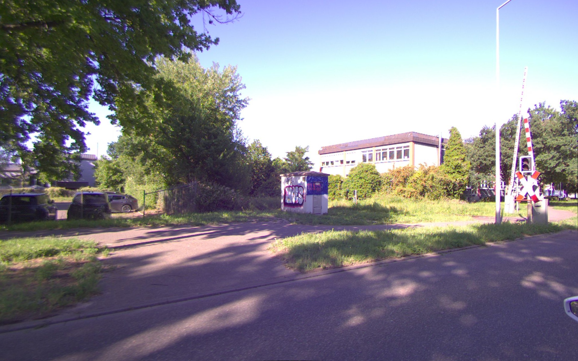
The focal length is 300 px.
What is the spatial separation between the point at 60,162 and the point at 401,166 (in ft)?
96.1

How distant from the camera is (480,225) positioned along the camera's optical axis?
35.6 ft

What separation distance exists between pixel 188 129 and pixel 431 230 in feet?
52.0

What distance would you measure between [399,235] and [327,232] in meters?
2.03

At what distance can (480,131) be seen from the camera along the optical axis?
34.2 m

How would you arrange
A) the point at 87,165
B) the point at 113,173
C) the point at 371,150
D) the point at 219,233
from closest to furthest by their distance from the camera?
the point at 219,233, the point at 371,150, the point at 113,173, the point at 87,165

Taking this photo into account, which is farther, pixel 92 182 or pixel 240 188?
pixel 92 182

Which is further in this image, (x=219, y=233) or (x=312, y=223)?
(x=312, y=223)

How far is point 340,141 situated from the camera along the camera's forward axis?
48.9 m

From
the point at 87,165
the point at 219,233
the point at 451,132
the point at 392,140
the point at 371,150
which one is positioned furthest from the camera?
the point at 87,165

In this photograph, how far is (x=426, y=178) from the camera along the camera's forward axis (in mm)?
29719

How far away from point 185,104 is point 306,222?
624cm

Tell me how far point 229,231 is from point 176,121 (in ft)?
40.1

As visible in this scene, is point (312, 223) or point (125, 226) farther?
point (312, 223)

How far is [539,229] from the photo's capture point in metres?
10.9

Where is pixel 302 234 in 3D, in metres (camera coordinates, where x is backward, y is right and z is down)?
(-8.66, 0.33, 1.44)

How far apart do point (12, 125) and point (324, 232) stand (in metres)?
13.1

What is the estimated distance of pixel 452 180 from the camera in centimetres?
2974

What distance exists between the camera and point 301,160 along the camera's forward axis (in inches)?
1898

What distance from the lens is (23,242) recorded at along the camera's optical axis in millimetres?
6867

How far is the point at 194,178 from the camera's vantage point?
17.9m

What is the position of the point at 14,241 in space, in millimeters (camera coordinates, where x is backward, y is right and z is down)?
(-7010, -6547, 1327)

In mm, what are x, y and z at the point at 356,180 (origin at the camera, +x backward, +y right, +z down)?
(-31598, 6957, -266)
